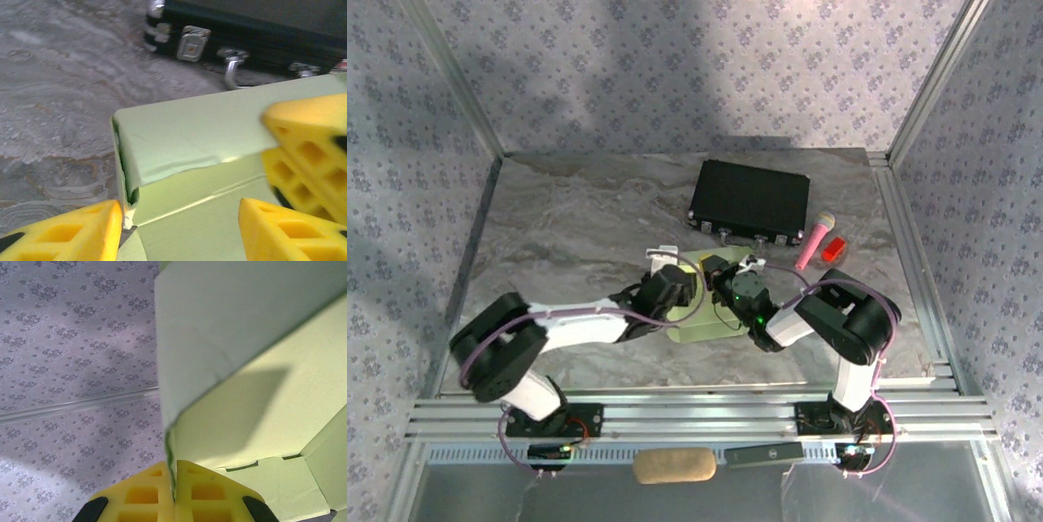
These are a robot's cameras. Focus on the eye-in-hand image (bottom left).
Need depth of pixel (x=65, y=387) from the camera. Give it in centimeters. 73.5 cm
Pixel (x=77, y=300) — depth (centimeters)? 48.8 cm
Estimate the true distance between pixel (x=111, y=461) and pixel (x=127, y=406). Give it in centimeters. 20.6 cm
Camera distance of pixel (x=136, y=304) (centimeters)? 52.8 cm
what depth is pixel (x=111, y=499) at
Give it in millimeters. 64 mm
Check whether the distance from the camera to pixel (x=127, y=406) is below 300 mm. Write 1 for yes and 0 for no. 0
